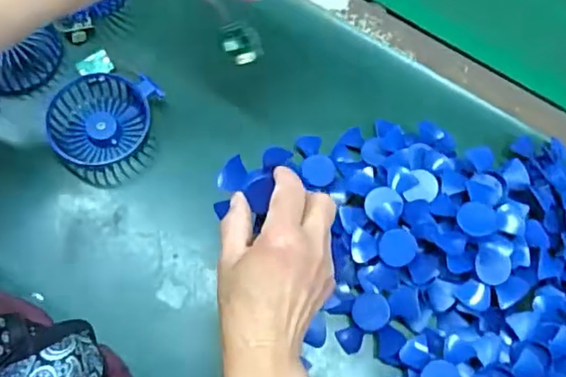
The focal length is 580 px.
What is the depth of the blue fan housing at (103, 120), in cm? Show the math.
Edges: (44, 120), (151, 120)
Actual size ≈ 9.8 cm
Size in pixels = 151 - 44 = 107 px
Depth = focal length * actual size / size in pixels = 580 * 9.8 / 107 = 53.1 cm
